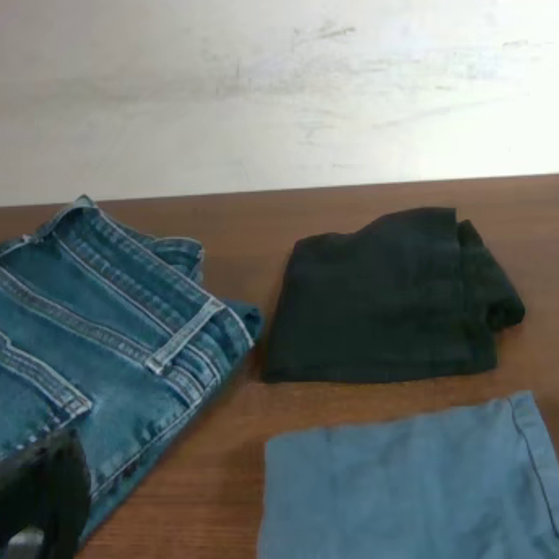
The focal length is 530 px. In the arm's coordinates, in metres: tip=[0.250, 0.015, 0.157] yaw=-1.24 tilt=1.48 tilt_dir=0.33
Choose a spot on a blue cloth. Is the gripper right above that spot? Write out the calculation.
Blue cloth: pixel (413, 486)
Where the gripper would land: below the image
Error right in the image ≈ 0.020 m
Error up in the image ≈ 0.087 m
Image right, in the arm's axes = (cos(yaw), sin(yaw)) = (cos(-1.24), sin(-1.24)) = (0.325, -0.946)
Image up, in the arm's axes = (-sin(yaw), cos(yaw)) = (0.946, 0.325)
Move = error right * image right + error up * image up = 0.020 * (0.325, -0.946) + 0.087 * (0.946, 0.325) = (0.089, 0.009) m
New position = tip + move = (0.250, 0.015) + (0.089, 0.009) = (0.339, 0.024) m
Length of the move = sqrt(0.089^2 + 0.009^2) = 0.089 m
Lined up (within 0.02 m)? 0.089 >= 0.02, so no
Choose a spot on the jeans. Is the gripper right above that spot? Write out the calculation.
Jeans: pixel (5, 379)
Where the gripper would land: below the image
Error right in the image ≈ -0.217 m
Error up in the image ≈ 0.172 m
Image right, in the arm's axes = (cos(yaw), sin(yaw)) = (cos(-1.24), sin(-1.24)) = (0.325, -0.946)
Image up, in the arm's axes = (-sin(yaw), cos(yaw)) = (0.946, 0.325)
Move = error right * image right + error up * image up = -0.217 * (0.325, -0.946) + 0.172 * (0.946, 0.325) = (0.092, 0.261) m
New position = tip + move = (0.250, 0.015) + (0.092, 0.261) = (0.342, 0.276) m
Length of the move = sqrt(0.092^2 + 0.261^2) = 0.277 m
Lined up (within 0.02 m)? 0.277 >= 0.02, so no
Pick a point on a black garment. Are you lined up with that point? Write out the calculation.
Black garment: pixel (385, 299)
Where the gripper would land: below the image
Error right in the image ≈ 0.018 m
Error up in the image ≈ 0.265 m
Image right, in the arm's axes = (cos(yaw), sin(yaw)) = (cos(-1.24), sin(-1.24)) = (0.325, -0.946)
Image up, in the arm's axes = (-sin(yaw), cos(yaw)) = (0.946, 0.325)
Move = error right * image right + error up * image up = 0.018 * (0.325, -0.946) + 0.265 * (0.946, 0.325) = (0.257, 0.069) m
New position = tip + move = (0.250, 0.015) + (0.257, 0.069) = (0.507, 0.084) m
Length of the move = sqrt(0.257^2 + 0.069^2) = 0.266 m
Lined up (within 0.02 m)? 0.266 >= 0.02, so no
